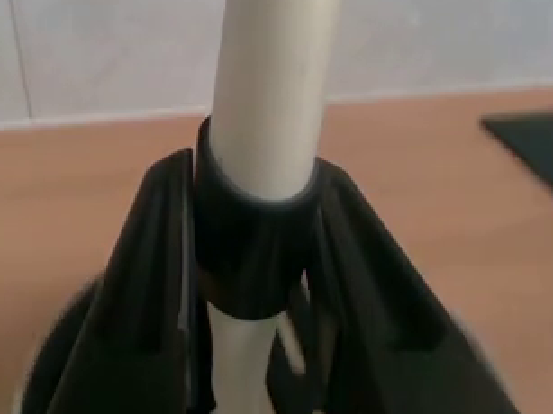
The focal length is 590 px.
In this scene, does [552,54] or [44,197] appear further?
[552,54]

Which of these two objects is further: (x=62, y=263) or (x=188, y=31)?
(x=188, y=31)

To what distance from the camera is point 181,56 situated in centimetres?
64.4

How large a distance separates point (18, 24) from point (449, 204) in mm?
467

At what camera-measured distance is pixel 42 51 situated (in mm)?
590

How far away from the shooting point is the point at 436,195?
23.63 inches

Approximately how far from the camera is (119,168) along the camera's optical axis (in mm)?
553

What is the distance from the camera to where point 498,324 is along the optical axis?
0.471 metres

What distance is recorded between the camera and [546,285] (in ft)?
1.694

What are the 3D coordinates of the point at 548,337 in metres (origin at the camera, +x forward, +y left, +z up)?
(0.467, -0.204, -0.099)

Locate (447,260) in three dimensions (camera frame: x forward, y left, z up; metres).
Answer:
(0.524, -0.146, -0.046)

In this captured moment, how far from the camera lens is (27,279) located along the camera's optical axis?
425 millimetres

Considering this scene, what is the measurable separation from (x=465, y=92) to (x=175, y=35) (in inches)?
15.68

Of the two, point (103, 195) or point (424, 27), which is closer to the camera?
point (103, 195)

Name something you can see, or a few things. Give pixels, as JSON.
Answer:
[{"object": "cream handle", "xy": [281, 35]}]

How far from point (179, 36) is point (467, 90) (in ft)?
1.309

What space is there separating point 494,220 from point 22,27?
19.83 inches

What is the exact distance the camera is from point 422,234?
545 millimetres
